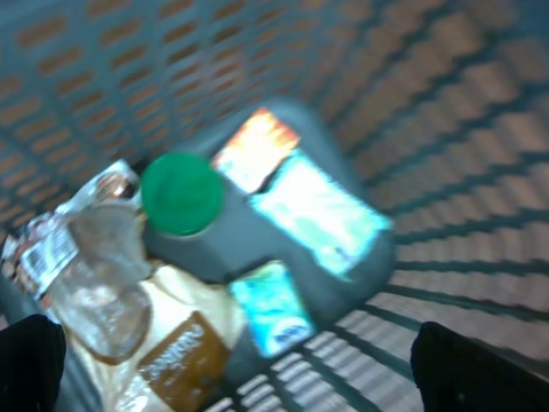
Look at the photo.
The width of the pale green packet seen at (x=263, y=291) is 5.0 cm.
Side to side, the width of the green lid is about 6.3 cm.
Measured from the camera, the green lid is 29.5 cm away.
The pale green packet seen at (x=263, y=291) lies at roughly 33.7 cm from the camera.
The estimate for the length of the pale green packet seen at (x=263, y=291) is 7.5 cm.
